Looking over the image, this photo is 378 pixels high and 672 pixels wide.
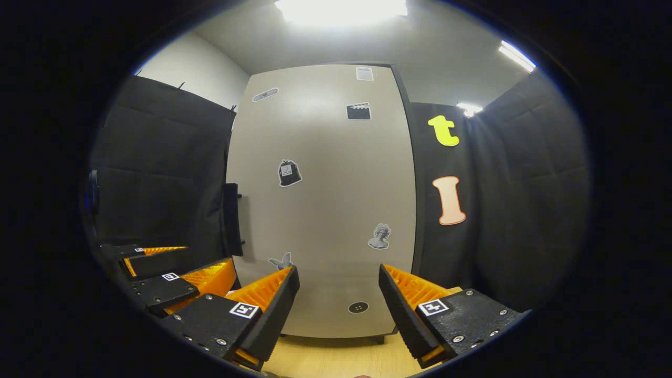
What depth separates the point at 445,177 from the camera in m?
0.768

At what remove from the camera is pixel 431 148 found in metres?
0.844

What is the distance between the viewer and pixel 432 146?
0.847 metres

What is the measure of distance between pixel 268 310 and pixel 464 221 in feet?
3.038

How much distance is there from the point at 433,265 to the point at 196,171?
1316mm

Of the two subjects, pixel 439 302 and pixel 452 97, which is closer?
pixel 439 302

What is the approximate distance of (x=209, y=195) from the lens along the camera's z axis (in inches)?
28.15

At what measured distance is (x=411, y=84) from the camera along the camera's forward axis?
102.1cm

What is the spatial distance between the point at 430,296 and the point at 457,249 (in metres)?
0.820

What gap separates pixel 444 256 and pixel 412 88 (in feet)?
4.477

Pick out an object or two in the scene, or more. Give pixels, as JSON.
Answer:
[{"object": "handle", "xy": [232, 219]}]

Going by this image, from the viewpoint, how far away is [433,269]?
0.640 m

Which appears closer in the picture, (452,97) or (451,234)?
(451,234)

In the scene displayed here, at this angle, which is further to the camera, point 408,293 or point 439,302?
point 408,293

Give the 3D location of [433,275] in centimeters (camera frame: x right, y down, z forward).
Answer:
(47.5, 46.2, 63.1)

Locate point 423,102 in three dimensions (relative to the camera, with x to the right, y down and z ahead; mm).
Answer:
(643, -765, 953)

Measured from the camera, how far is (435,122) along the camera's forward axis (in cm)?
88.8

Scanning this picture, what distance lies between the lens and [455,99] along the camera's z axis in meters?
0.880
